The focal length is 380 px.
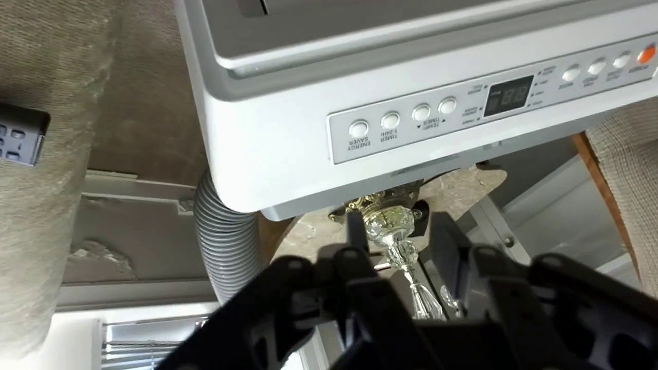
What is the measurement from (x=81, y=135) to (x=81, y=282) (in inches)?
33.09

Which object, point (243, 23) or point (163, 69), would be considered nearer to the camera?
point (243, 23)

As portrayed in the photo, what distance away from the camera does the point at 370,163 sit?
1.007 ft

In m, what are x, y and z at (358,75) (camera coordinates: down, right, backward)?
(-0.075, 0.018, -0.252)

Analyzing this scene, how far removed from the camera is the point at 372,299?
95 millimetres

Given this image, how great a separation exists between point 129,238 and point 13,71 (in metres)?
1.028

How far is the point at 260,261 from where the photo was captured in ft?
2.899

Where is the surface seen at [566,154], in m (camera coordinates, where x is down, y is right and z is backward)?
(-0.130, 0.915, -1.470)

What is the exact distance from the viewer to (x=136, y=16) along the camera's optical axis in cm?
91.4

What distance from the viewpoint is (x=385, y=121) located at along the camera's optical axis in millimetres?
280

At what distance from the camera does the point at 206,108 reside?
24.8 centimetres

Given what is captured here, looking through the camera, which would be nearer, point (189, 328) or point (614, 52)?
point (614, 52)

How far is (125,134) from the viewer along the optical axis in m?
1.175

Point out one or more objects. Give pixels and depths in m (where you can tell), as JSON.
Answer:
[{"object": "grey hose", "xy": [229, 246], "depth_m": 0.779}, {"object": "orange power button", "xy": [646, 55]}, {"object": "white ENERGY SAVER button", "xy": [359, 129], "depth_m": 0.279}]

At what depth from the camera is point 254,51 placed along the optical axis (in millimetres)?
231

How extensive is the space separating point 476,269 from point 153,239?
1.298 m

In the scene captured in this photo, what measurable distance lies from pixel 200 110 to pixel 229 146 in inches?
1.76

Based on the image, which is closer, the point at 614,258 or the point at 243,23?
the point at 243,23
